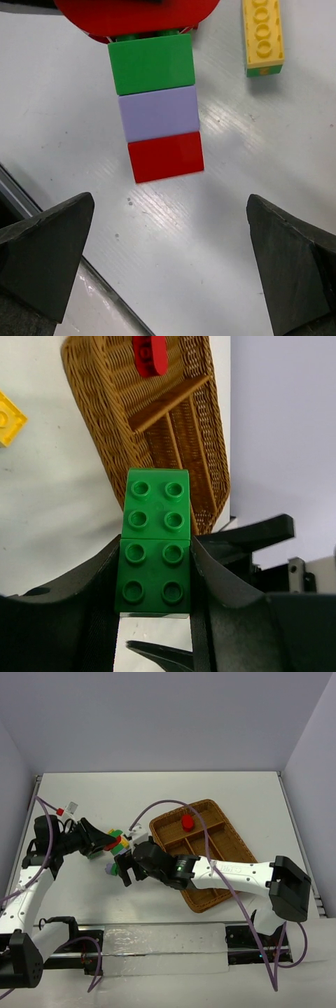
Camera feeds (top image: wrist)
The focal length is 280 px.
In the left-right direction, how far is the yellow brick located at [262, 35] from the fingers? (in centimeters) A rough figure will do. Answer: Right 8 cm
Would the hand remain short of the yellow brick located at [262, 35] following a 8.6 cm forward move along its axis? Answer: Yes
